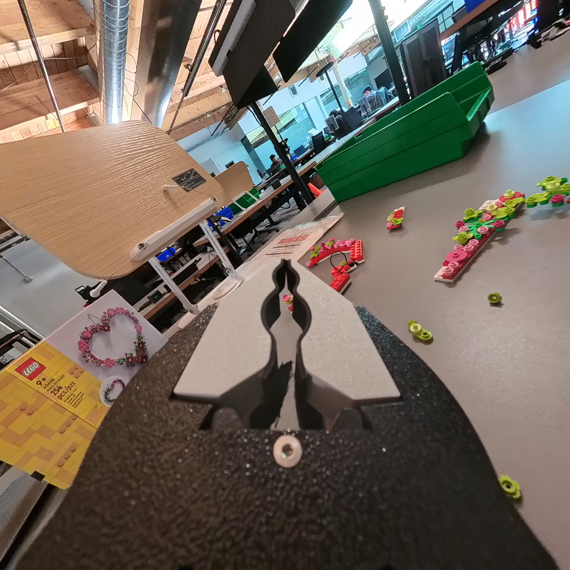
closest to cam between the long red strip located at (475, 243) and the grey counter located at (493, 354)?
The nearer one is the grey counter.

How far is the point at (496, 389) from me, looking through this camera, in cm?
About 13.0 centimetres.

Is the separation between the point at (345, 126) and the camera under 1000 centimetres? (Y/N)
Y.

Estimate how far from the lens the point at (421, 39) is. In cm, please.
Its depth is about 136.3 centimetres.

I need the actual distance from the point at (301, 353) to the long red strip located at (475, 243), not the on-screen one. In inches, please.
My estimate is 8.6 inches.

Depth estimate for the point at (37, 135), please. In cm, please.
It's 395.4 centimetres away.

